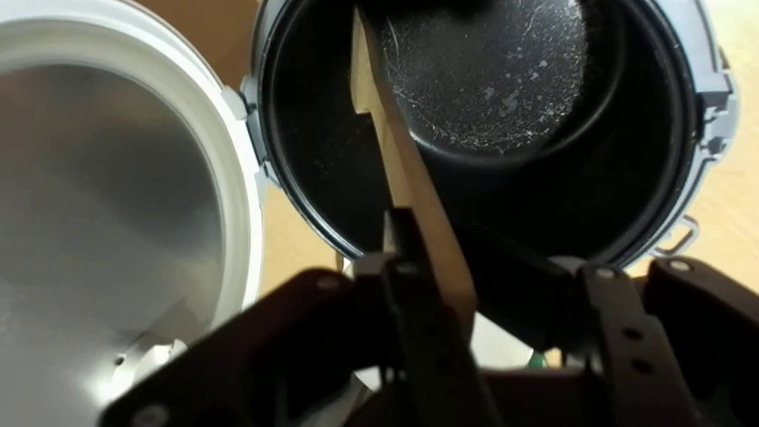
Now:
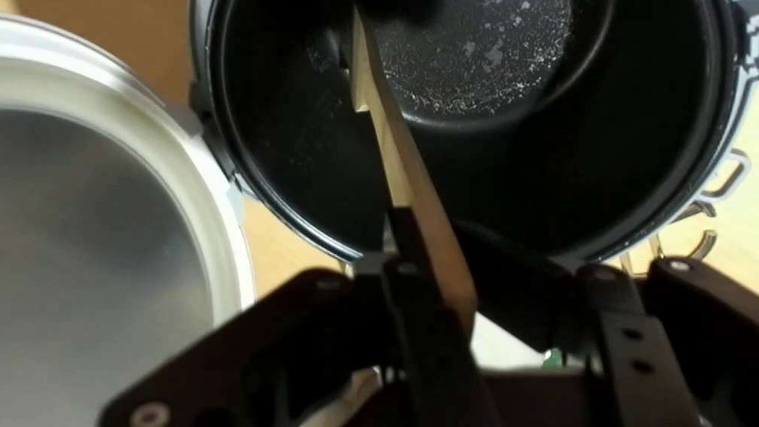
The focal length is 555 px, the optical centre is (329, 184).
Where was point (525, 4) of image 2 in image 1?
[542, 63]
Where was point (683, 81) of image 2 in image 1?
[654, 149]
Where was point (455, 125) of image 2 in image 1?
[466, 159]
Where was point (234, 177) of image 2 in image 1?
[264, 163]
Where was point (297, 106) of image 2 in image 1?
[329, 114]
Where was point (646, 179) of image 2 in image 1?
[614, 227]
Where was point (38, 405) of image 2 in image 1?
[79, 311]
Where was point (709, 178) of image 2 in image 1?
[664, 237]
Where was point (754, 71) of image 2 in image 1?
[707, 152]
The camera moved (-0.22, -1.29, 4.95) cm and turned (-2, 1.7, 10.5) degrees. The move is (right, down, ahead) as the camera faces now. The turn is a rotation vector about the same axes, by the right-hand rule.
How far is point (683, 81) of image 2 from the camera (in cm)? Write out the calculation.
Same point in image 1: (654, 149)
Lens distortion: small
With the camera's turn undone = (654, 149) rotated by (2, -1.7, -10.5) degrees = (620, 74)
Shift in x = 620 - 683 = -63 px
Pixels from centre = 620 - 329 = 291 px
Depth = (focal length * move right - pixels from centre * move ahead) / shift = (555 * (-0.22) - 291 * 4.95) / (-63) = (-122.1 - 1440.45) / (-63) = -1562.55 / (-63) = 24.8 cm
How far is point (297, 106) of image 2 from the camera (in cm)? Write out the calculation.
Same point in image 1: (329, 114)
Lens distortion: small
With the camera's turn undone = (329, 114) rotated by (2, -1.7, -10.5) degrees = (298, 97)
Shift in y = 97 - 106 = -9 px, too small to triangulate
Estimated depth ~ 36.9 cm
